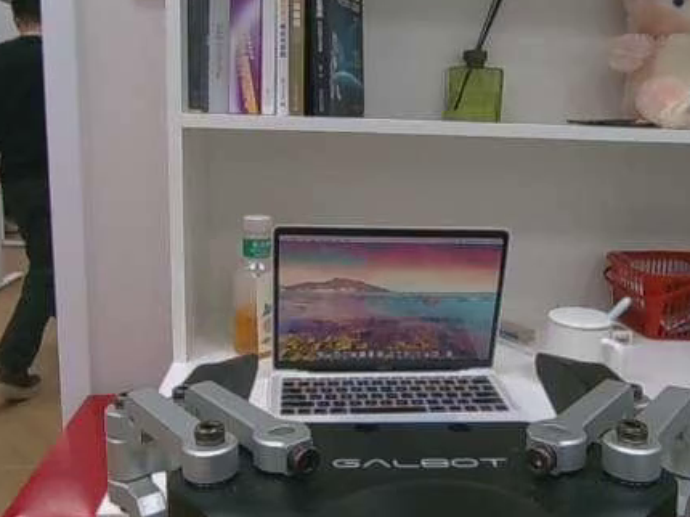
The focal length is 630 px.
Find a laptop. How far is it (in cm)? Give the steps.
Pixel: (387, 313)
Opposite edges: (275, 324), (498, 324)
Span in the image = 498 - 275 = 223 px
Actual span ≈ 29.5 cm
Depth = focal length · actual span / span in the image = 630 · 29.5 / 223 = 83.3 cm
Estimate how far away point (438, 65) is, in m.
1.078
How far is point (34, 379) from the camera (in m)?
2.415
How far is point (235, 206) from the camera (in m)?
1.086
